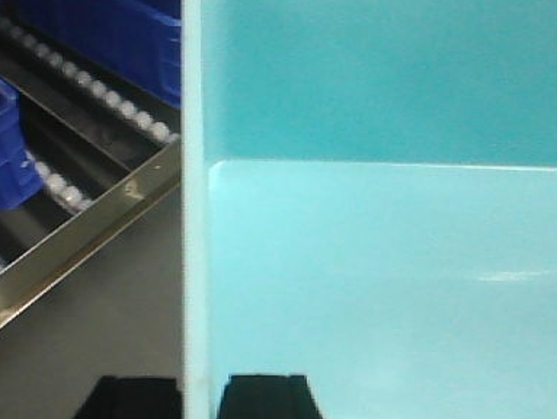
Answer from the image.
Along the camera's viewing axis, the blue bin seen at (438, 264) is 23 centimeters out.
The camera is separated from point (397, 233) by 23 centimeters.
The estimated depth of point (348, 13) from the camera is 22 centimeters.
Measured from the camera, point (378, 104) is 23 centimeters away.
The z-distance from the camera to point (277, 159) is 25 centimeters.
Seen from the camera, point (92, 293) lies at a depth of 113 centimeters.
